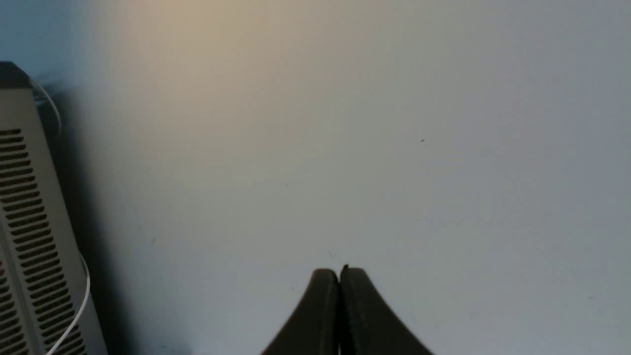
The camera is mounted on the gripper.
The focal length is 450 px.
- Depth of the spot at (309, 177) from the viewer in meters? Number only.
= 0.716
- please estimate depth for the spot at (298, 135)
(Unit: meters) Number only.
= 0.706
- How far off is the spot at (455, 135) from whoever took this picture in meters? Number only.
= 0.601
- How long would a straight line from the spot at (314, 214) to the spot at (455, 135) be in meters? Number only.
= 0.256
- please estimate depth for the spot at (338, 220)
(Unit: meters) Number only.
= 0.712
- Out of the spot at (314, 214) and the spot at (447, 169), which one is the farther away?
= spot at (314, 214)
